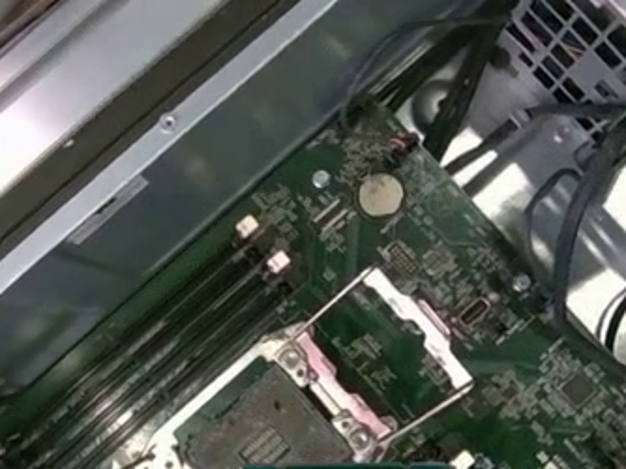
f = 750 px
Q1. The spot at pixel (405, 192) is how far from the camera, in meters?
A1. Close to 0.338 meters.

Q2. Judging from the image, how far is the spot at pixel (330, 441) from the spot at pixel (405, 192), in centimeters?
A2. ~11.6 centimeters

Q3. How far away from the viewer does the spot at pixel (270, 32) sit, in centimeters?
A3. It's about 19.3 centimeters away.

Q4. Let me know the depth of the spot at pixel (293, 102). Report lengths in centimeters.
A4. Maybe 27.3 centimeters.

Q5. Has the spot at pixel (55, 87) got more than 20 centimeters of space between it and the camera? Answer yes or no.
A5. Yes.

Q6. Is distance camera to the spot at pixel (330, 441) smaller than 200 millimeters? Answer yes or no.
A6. No.

